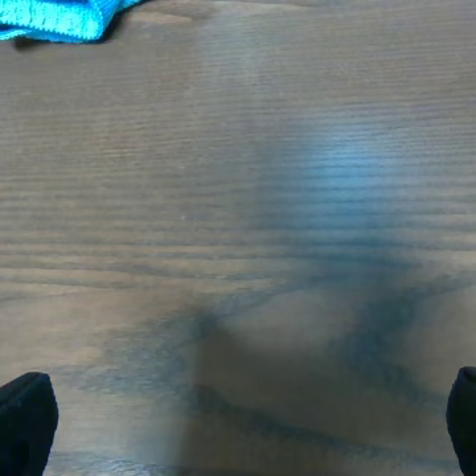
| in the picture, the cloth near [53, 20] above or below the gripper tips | Above. |
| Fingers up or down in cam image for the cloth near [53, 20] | Up. |
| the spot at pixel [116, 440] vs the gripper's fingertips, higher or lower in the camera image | Lower. |
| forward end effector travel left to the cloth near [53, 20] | 21.3 centimetres. |
